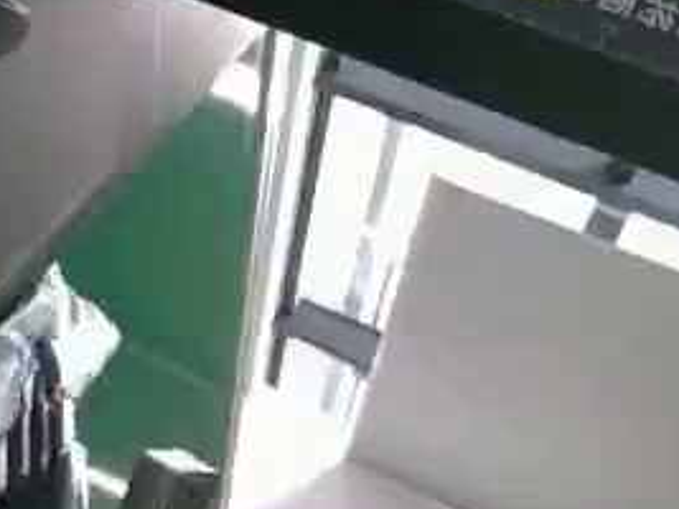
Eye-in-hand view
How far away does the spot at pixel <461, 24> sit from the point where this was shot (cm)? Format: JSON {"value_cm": 47}
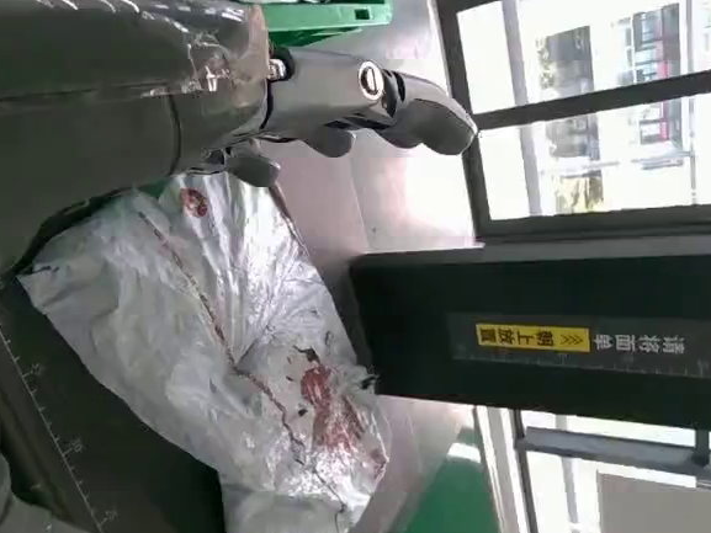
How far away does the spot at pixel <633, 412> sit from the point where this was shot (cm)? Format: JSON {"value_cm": 40}
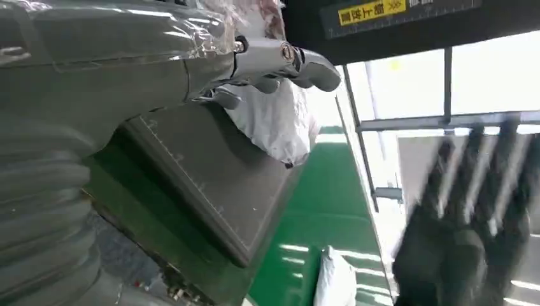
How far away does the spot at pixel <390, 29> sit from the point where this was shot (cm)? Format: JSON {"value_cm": 38}
